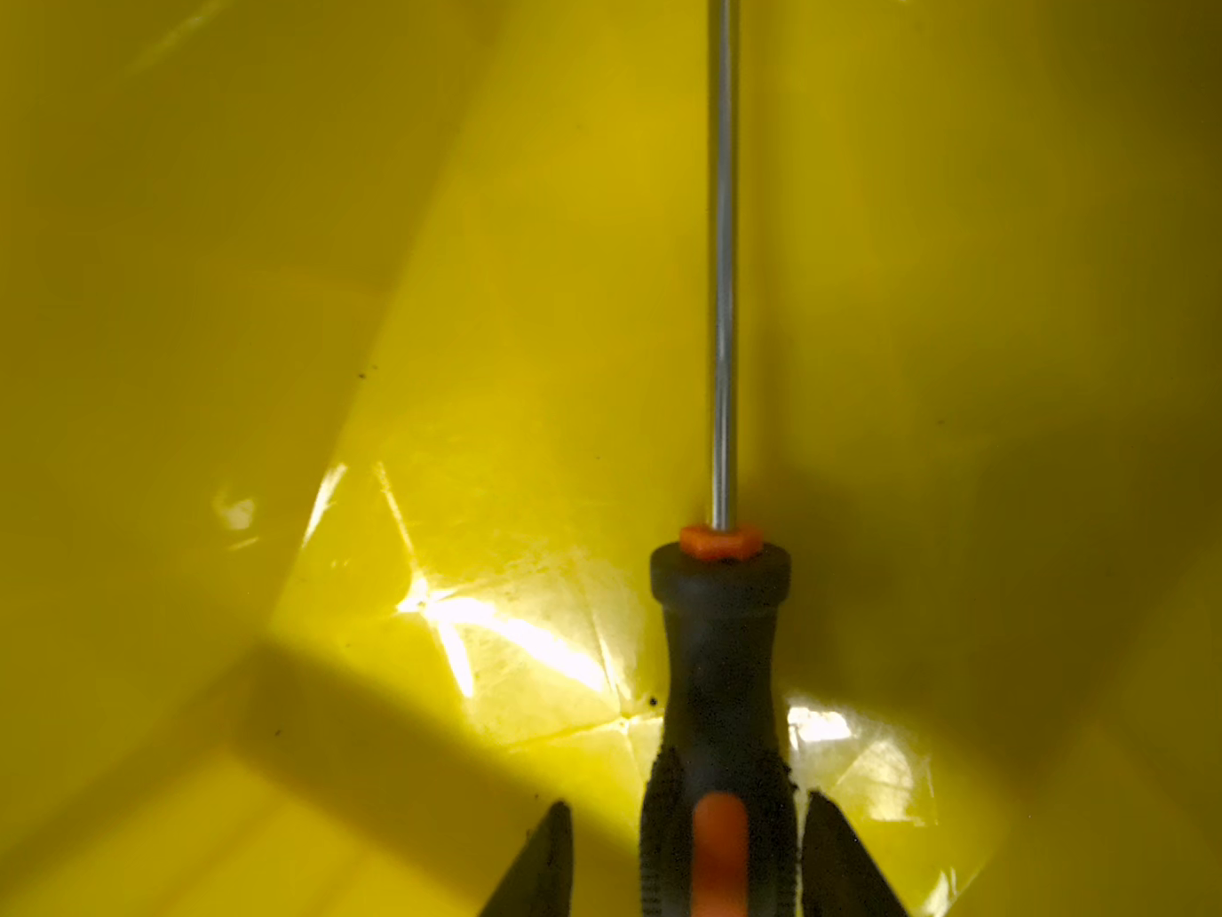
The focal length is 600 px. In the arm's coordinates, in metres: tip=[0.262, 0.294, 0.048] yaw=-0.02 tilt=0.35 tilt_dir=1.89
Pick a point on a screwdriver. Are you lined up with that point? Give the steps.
Screwdriver: at (719, 682)
Spot straight below the gripper: (693, 815)
Offset right in the image ≈ 0.004 m
Offset up in the image ≈ 0.020 m
Image right, in the arm's axes = (cos(yaw), sin(yaw)) = (cos(-0.02), sin(-0.02)) = (1.000, -0.020)
Image up, in the arm's axes = (-sin(yaw), cos(yaw)) = (0.020, 1.000)
Move = offset right × image right + offset up × image up = 0.004 × (1.000, -0.020) + 0.020 × (0.020, 1.000) = (0.004, 0.020) m
Target = tip + move = (0.262, 0.294) + (0.004, 0.020) = (0.266, 0.314) m
Distance to move = √(0.004² + 0.020²) = 0.02040 m
Lined up (within 0.02 m)? 0.02040 ≥ 0.02, so no
